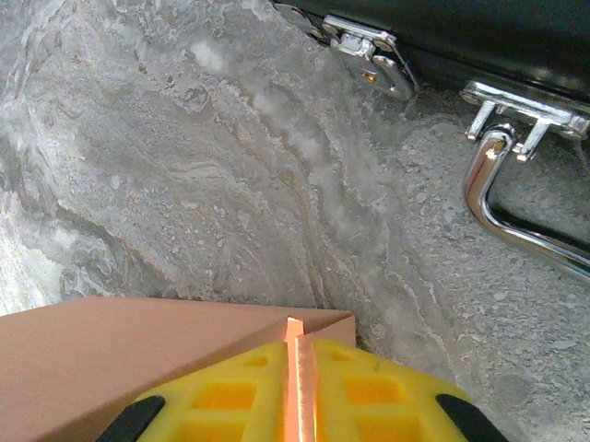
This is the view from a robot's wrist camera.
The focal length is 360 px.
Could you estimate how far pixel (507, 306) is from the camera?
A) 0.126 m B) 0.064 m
A)
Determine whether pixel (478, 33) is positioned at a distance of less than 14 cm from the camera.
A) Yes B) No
A)
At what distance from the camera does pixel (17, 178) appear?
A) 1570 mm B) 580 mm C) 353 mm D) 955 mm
C)
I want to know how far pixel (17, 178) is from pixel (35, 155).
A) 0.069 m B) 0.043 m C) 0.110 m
B)
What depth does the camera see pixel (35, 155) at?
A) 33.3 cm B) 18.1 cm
A)
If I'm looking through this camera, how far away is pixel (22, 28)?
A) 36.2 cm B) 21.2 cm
A)
